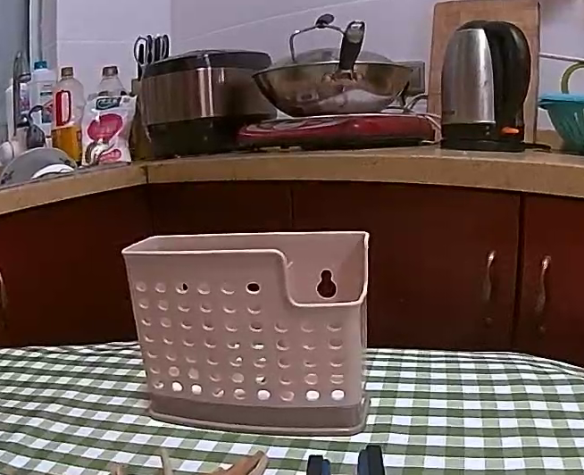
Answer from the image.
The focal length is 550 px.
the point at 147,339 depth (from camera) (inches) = 16.7
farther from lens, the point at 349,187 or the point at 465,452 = point at 349,187
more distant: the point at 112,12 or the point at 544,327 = point at 112,12
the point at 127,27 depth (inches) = 64.6
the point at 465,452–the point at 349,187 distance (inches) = 19.5
